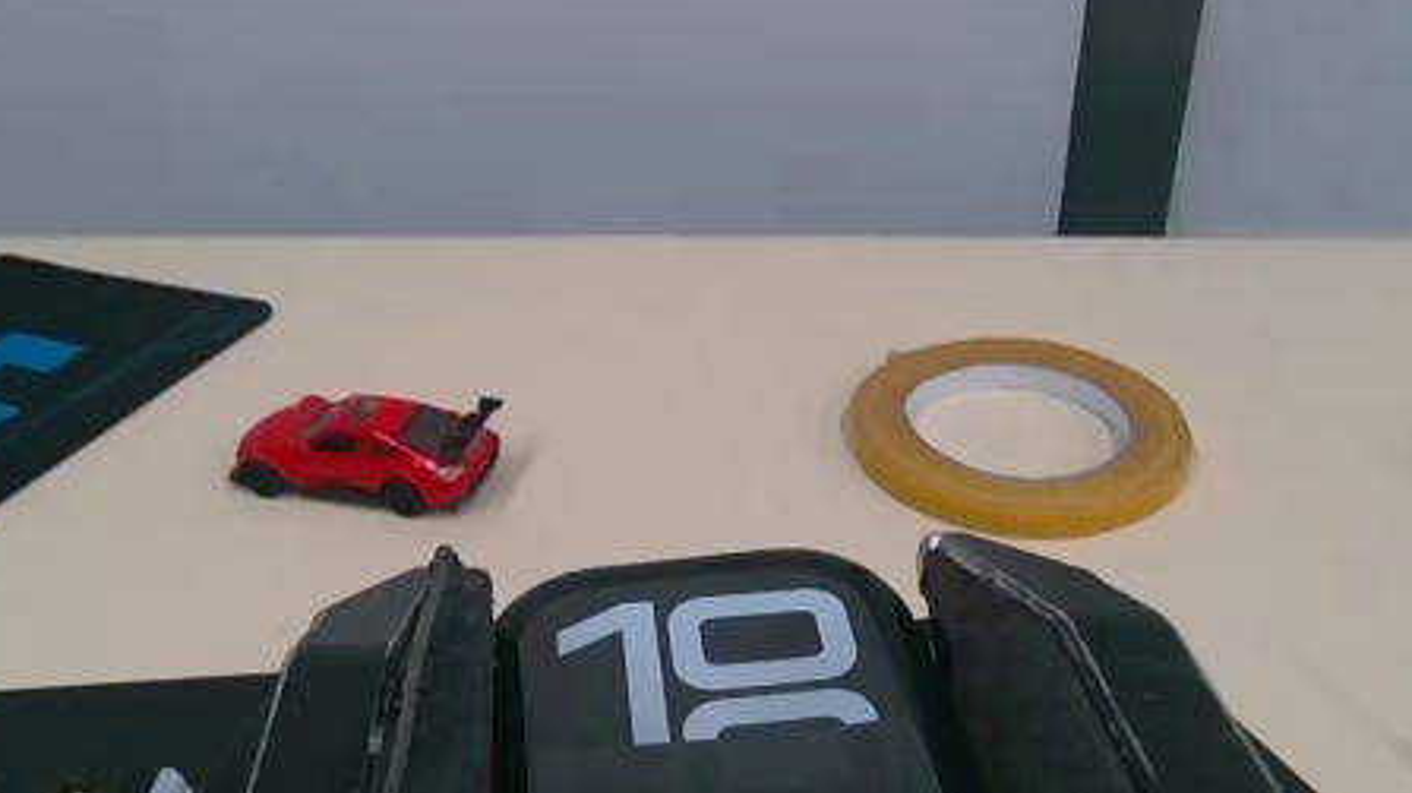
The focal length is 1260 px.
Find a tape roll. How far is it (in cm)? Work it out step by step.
Location: (1085, 503)
Opposite edges: (848, 437), (1189, 437)
Size in pixels = 1189 - 848 = 341 px
Real size: about 11.4 cm
Depth = focal length * real size / size in pixels = 1260 * 11.4 / 341 = 42.1 cm
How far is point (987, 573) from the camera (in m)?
0.085
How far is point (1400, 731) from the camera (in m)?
0.326
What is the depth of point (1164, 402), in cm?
44.3
